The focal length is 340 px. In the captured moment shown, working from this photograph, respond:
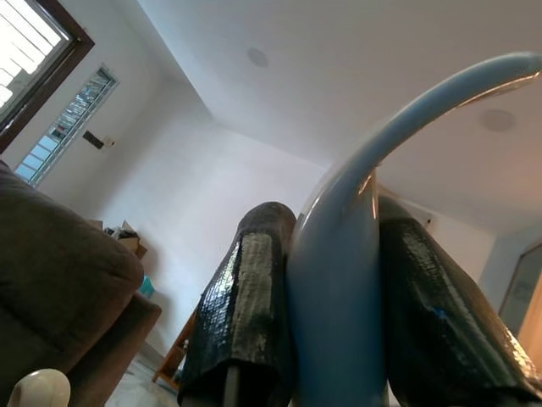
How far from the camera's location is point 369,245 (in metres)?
0.067

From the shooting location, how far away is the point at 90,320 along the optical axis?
779mm

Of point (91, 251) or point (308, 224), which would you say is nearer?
point (308, 224)

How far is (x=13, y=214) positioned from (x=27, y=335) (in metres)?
0.306

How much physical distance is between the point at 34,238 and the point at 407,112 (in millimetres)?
984

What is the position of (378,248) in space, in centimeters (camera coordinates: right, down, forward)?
(2.2, 1.0, 6.9)

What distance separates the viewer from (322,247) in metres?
0.065

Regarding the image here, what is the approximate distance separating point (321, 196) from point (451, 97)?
0.100 feet

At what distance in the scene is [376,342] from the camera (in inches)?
2.59

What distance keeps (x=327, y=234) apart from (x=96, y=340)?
908 millimetres

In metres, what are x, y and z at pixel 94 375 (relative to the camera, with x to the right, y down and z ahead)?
(-0.422, 0.420, 0.813)

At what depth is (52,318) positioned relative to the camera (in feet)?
2.491

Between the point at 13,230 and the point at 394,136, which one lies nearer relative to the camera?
the point at 394,136

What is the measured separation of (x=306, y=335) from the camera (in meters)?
0.066

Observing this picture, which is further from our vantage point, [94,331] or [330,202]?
[94,331]

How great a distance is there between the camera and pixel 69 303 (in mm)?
774

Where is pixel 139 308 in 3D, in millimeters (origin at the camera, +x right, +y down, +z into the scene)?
(-353, 292, 912)

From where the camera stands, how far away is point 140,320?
900 millimetres

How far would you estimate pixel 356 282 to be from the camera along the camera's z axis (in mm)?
65

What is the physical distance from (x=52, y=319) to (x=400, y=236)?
898 mm

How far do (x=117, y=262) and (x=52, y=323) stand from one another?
18.2 centimetres
